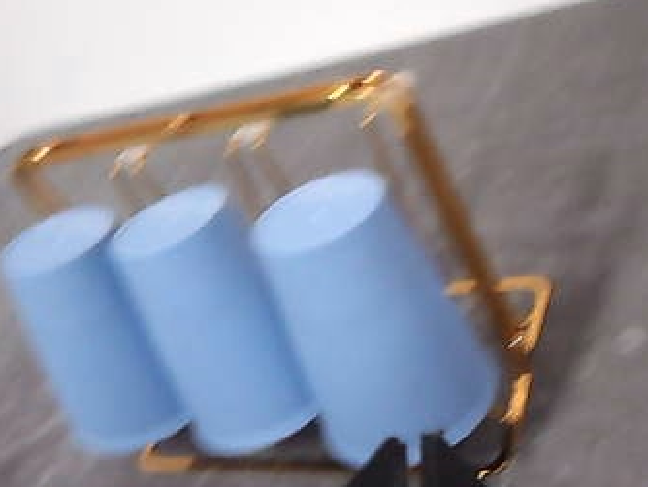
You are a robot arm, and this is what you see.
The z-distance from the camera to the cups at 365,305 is 335 mm.
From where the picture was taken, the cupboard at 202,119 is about 399 mm away.
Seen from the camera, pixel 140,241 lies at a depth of 391 mm.
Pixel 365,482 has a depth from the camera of 105 mm.
